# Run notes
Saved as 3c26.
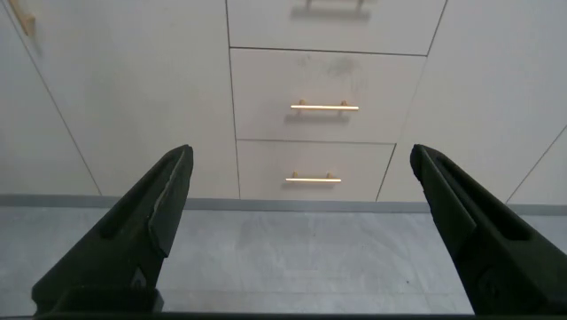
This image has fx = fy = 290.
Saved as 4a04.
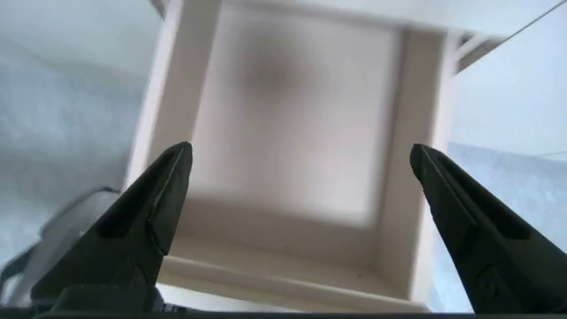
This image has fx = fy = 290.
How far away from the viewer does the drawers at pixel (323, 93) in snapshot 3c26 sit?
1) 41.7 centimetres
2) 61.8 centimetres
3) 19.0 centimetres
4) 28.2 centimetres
2) 61.8 centimetres
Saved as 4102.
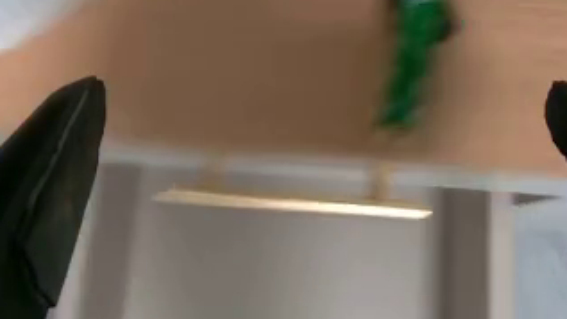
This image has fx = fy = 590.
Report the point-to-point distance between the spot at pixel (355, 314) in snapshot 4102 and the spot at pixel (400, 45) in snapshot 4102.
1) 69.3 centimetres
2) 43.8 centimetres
2) 43.8 centimetres
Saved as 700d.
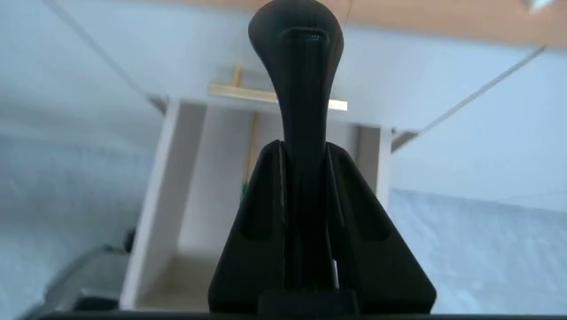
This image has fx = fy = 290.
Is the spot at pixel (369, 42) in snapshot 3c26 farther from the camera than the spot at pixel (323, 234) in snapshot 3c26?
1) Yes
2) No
2) No
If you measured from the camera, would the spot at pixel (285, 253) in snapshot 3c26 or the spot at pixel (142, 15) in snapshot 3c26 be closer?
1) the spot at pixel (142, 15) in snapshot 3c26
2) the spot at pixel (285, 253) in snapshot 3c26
1) the spot at pixel (142, 15) in snapshot 3c26
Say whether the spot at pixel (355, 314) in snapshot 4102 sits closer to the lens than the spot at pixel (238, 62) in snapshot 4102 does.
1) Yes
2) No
2) No
